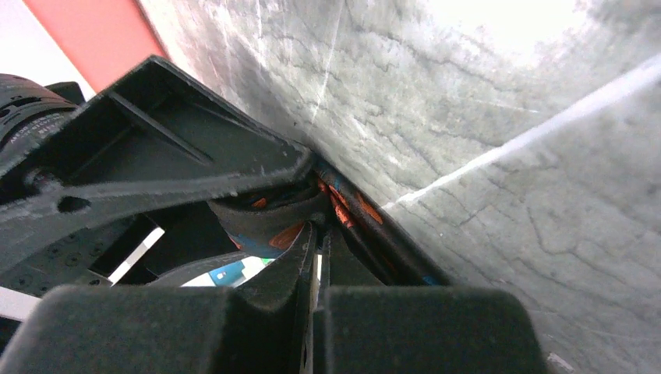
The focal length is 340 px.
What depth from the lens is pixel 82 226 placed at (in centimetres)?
11.9

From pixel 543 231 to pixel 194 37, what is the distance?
0.723 ft

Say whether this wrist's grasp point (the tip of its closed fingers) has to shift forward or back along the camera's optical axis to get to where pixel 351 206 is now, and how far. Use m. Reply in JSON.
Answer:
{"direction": "back", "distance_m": 0.021}

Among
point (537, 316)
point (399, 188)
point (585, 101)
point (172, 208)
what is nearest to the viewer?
point (585, 101)

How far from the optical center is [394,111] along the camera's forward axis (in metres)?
0.08

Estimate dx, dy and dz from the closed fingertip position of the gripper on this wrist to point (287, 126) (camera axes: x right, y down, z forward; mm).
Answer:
(-16, -45, 0)

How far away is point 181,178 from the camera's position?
121 mm

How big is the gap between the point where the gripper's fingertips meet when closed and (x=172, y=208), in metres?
0.09

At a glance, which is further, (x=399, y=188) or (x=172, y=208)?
(x=172, y=208)

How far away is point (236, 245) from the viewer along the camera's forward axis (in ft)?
0.50

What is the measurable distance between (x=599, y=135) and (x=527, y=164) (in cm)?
1.2

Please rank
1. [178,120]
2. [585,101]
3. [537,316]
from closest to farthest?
[585,101]
[537,316]
[178,120]

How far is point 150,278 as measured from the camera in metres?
0.17

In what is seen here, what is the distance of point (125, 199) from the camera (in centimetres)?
11.5

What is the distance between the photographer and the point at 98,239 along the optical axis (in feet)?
0.51

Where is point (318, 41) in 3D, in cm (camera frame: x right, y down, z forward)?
(-0.5, -3.7, 8.7)

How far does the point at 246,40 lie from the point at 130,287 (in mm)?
120

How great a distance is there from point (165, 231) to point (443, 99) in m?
0.17

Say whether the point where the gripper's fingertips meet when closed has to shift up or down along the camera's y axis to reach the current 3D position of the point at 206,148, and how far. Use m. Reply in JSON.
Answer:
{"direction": "up", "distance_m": 0.033}

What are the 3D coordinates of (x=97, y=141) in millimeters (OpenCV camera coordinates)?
(-93, -17, 130)

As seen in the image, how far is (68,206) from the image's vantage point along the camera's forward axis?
113 millimetres

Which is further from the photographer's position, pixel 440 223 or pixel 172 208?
pixel 172 208

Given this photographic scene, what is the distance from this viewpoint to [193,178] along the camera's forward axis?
4.75 inches

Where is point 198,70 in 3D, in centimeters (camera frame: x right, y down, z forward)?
(-10.7, -8.9, 26.0)

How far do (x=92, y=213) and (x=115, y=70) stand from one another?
1.034 feet

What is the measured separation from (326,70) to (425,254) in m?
0.06
